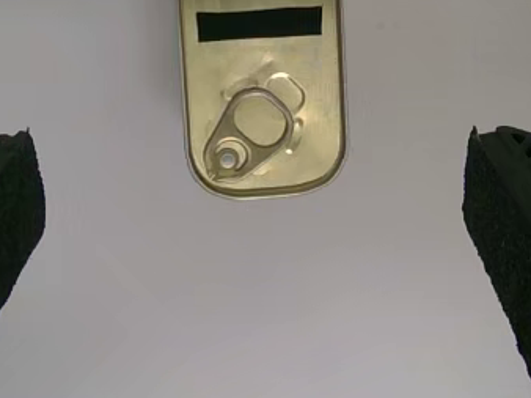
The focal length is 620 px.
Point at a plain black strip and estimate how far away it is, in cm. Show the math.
Position in the image: (294, 21)
Edge pixels: (198, 27), (321, 20)
Size in the image = sqrt((321 - 198)^2 + (27 - 20)^2) = 123 px
Physical size: about 4.2 cm
Depth = focal length * physical size / size in the image = 620 * 4.2 / 123 = 21.2 cm
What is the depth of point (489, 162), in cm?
10.3
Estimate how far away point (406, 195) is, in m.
0.28
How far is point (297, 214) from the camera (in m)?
0.27
